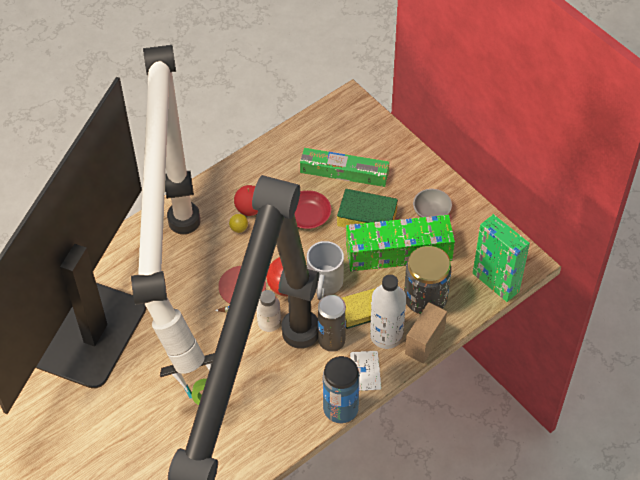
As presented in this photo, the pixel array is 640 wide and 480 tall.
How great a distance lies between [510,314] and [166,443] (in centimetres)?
115.4

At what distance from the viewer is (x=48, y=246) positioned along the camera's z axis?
2.268 meters

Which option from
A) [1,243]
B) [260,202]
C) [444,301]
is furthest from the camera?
[1,243]

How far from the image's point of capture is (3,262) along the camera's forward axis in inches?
83.50

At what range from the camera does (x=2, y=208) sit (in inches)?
153.96

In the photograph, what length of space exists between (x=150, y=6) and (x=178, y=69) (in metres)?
0.310

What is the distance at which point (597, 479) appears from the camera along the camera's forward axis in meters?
3.390

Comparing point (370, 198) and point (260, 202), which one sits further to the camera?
point (370, 198)

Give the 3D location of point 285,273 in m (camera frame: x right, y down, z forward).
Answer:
(-0.063, 0.061, 2.347)

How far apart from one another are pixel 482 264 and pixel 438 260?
124 millimetres

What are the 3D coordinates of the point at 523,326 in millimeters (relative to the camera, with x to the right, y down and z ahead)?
(512, 218, 3256)

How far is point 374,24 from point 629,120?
6.546 feet

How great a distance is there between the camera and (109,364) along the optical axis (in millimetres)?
2531

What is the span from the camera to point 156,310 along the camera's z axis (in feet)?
7.457

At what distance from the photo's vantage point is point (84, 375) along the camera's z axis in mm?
2517

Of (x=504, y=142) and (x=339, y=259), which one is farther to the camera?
(x=504, y=142)

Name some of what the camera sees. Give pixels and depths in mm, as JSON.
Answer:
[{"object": "card", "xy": [367, 369], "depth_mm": 2530}, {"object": "bottle", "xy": [268, 312], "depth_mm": 2526}]

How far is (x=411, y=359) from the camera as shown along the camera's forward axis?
2544 millimetres
